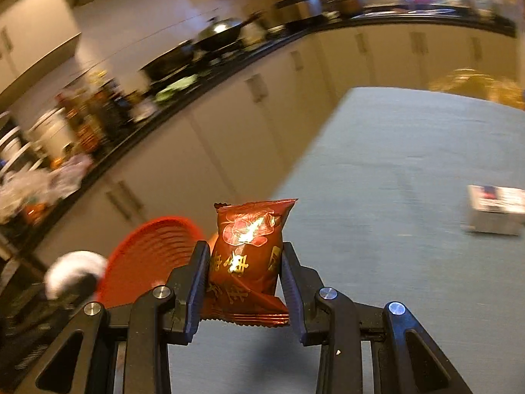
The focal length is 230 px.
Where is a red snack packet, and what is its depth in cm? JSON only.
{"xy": [248, 255], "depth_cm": 10.2}
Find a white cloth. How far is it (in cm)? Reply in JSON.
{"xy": [72, 271], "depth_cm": 14.2}
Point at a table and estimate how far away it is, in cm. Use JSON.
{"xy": [418, 229], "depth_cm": 18.5}
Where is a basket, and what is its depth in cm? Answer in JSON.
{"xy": [154, 255], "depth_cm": 39.1}
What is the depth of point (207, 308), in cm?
9.8
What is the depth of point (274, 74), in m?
1.129
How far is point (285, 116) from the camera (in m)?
1.256
